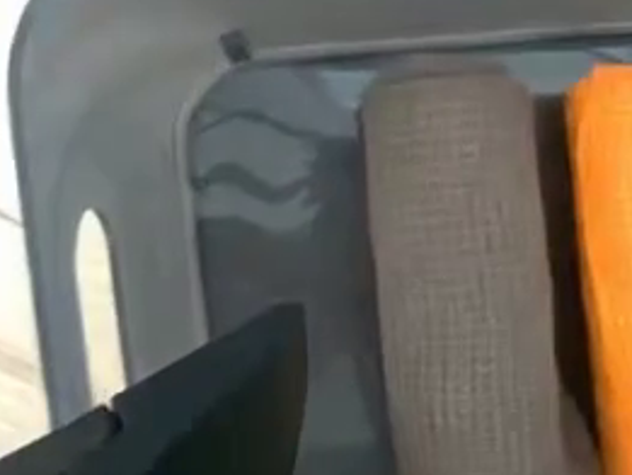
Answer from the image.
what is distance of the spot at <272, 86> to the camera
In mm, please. Approximately 197 mm.
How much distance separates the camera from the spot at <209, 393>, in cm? Roughly 8.1 cm from the viewpoint.
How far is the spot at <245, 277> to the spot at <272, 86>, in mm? Somewhere around 47 mm.
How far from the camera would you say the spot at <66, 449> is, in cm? About 7.1 cm.
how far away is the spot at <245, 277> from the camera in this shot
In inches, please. About 7.9 in.
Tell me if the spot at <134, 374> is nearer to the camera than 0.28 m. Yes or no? yes
